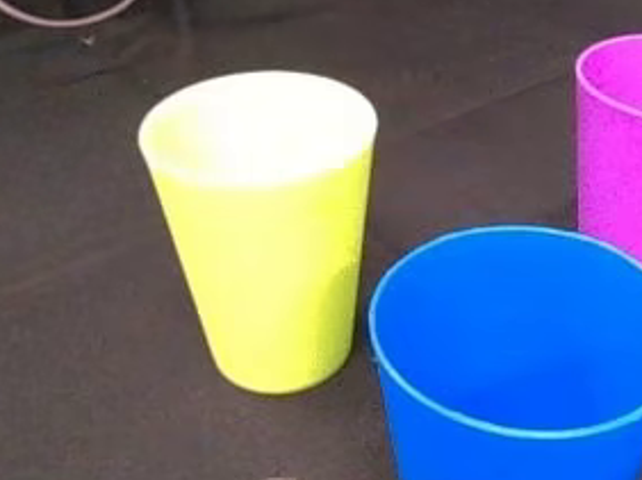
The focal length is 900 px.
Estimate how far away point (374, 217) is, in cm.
35.3
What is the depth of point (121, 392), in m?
0.273
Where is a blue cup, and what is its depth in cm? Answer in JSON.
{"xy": [531, 346], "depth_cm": 21.9}
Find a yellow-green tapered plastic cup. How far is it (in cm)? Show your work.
Location: (258, 158)
Opposite edges: (229, 380), (264, 72)
Apparent size = √((264 − 229)² + (380 − 72)²) = 310 px
Actual size ≈ 9.3 cm
Distance = focal length × actual size ÷ apparent size = 900 × 9.3 ÷ 310 = 27.0 cm
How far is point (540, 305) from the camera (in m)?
0.212
